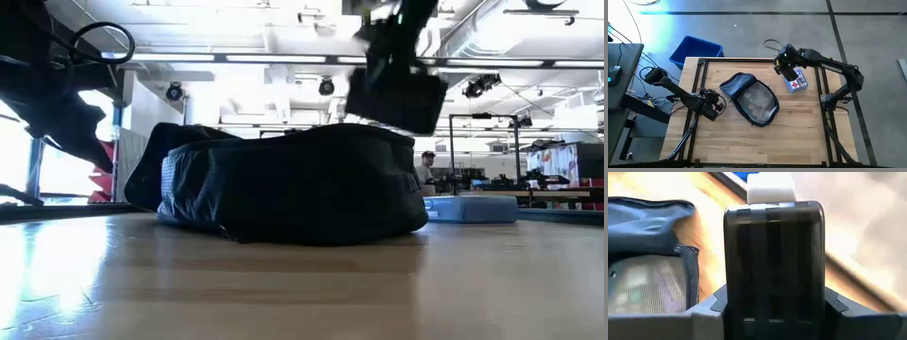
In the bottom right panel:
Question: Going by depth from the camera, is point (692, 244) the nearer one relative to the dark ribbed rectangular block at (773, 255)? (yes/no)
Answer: No.

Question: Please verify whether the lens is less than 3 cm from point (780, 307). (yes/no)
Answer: No.

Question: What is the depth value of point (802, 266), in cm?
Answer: Point (802, 266) sits about 6.5 cm away.

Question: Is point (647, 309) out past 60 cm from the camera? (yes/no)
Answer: No.

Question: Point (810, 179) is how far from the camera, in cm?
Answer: It's about 43.0 cm away.

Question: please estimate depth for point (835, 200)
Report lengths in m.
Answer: Maybe 0.412 m.

